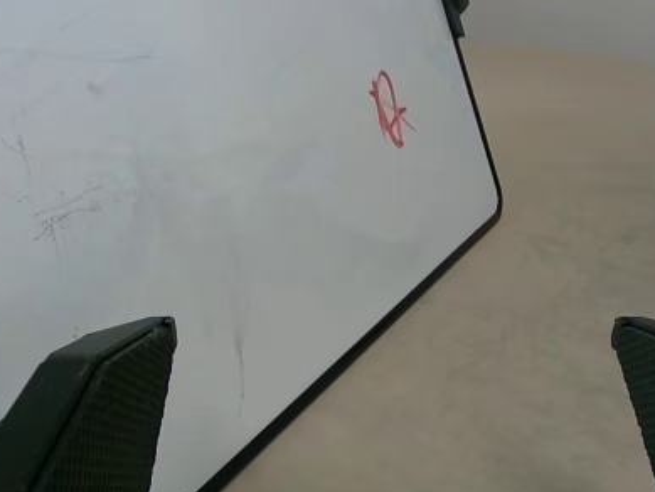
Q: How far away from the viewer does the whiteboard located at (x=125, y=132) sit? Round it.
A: Approx. 7 inches
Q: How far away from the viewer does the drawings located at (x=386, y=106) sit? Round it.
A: Approx. 10 inches
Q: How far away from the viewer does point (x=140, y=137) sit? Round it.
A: Approx. 7 inches
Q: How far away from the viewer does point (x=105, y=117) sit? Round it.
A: Approx. 6 inches
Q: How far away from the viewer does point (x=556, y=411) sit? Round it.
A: Approx. 8 inches
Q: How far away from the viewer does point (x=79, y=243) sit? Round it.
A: Approx. 6 inches
